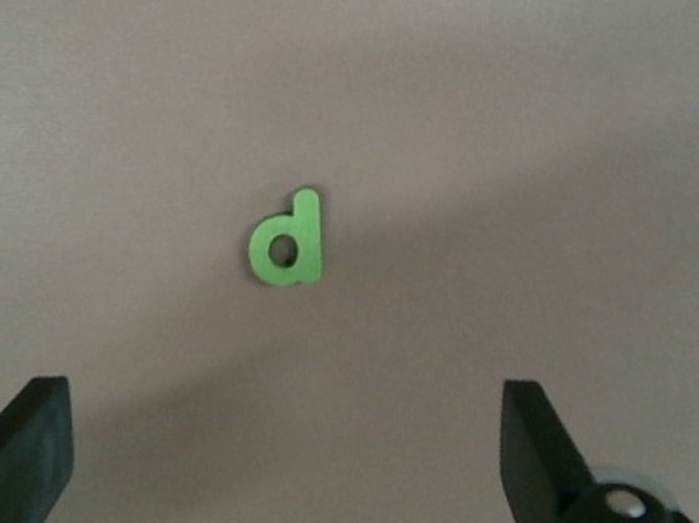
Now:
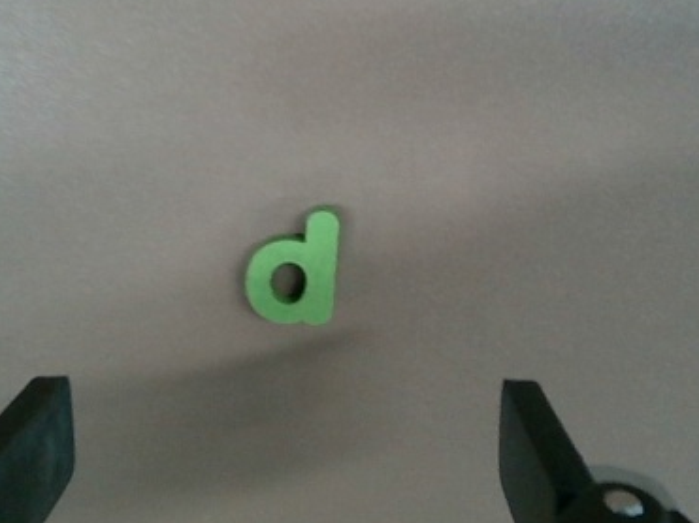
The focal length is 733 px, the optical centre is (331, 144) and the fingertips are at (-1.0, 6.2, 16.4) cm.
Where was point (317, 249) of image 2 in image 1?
[303, 221]
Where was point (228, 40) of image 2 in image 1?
[214, 61]
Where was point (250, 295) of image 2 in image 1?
[252, 263]
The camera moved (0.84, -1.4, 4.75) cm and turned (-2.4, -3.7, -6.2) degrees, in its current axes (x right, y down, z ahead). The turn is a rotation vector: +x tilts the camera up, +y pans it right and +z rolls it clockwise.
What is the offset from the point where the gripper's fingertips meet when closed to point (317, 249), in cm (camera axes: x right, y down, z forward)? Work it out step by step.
Match in image 1: (303, 221)
Lens distortion: small
Corrected for the turn = (303, 221) rotated by (2.4, 3.7, 6.2) degrees = (344, 189)
Disparity in y = 189 - 249 = -60 px
Pixels from centre = 189 - 144 = 45 px
Depth = (focal length × move down - pixels from centre × move ahead) / disparity = (733 × (-1.4) - 45 × 4.75) / (-60) = (-1026.2 - 213.75) / (-60) = -1239.95 / (-60) = 20.7 cm
Right of the camera = (x - centre x) × depth / focal length = (317 - 331) × 20.7 / 733 = -0.4 cm
Down from the camera = (y - centre y) × depth / focal length = (249 - 144) × 20.7 / 733 = 3.0 cm
Offset = (right, down, depth) - fingertips = (-0.4, 3.0, 20.7) - (-1.0, 6.2, 16.4) = (0.6, -3.2, 4.3) cm
Between the fingers? no
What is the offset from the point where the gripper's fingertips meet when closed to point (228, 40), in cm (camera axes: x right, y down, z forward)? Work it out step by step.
Match in image 1: (214, 61)
Lens distortion: small
Corrected for the turn = (214, 61) rotated by (2.4, 3.7, 6.2) degrees = (273, 21)
Disparity in x = 273 - 228 = 45 px
Pixels from centre = 273 - 331 = -58 px
Depth = (focal length × move right - pixels from centre × move ahead) / disparity = (733 × 0.84 - (-58) × 4.75) / 45 = (615.72 - (-275.5)) / 45 = 891.22 / 45 = 19.8 cm
Right of the camera = (x - centre x) × depth / focal length = (228 - 331) × 19.8 / 733 = -2.8 cm
Down from the camera = (y - centre y) × depth / focal length = (40 - 144) × 19.8 / 733 = -2.8 cm
Offset = (right, down, depth) - fingertips = (-2.8, -2.8, 19.8) - (-1.0, 6.2, 16.4) = (-1.8, -9.0, 3.4) cm
Between the fingers? no
